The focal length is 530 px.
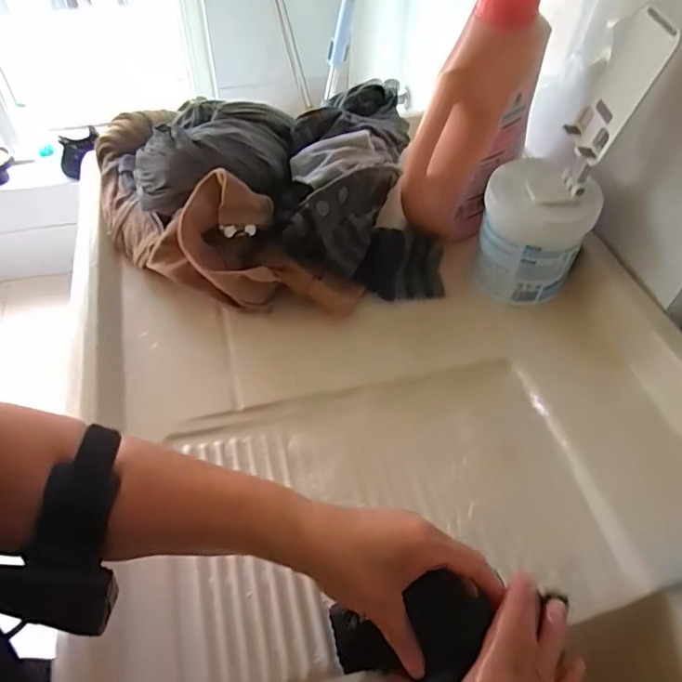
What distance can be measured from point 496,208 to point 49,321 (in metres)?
1.93

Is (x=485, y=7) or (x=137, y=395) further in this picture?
(x=137, y=395)

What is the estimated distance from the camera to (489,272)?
1.919 ft

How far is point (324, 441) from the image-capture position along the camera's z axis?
500mm

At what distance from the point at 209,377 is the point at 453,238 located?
33.9 centimetres

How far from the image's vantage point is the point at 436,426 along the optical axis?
510 mm

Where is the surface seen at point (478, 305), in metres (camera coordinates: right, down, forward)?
(0.155, -0.040, 0.592)

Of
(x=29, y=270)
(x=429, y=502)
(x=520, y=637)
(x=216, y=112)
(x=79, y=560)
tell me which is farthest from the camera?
(x=29, y=270)

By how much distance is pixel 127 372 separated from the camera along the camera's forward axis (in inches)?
21.44

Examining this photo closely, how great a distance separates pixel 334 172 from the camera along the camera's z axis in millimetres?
569

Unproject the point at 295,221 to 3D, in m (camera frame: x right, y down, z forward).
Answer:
(-0.049, -0.130, 0.575)

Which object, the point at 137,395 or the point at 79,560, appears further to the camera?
the point at 137,395

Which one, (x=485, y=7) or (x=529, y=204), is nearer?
(x=485, y=7)

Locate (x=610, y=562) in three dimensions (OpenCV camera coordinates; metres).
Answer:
(0.227, 0.186, 0.442)

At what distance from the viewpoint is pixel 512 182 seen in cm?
54.4

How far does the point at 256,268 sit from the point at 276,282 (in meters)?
0.03

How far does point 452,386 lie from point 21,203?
171.3 cm

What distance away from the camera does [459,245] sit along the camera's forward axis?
65.8cm

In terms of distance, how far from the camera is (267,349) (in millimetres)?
584

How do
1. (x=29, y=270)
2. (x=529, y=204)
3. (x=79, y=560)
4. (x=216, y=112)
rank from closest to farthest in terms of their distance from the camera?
(x=79, y=560) < (x=529, y=204) < (x=216, y=112) < (x=29, y=270)

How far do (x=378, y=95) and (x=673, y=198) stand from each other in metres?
0.38

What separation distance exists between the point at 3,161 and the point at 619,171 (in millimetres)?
1768

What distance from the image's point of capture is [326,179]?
0.56 meters
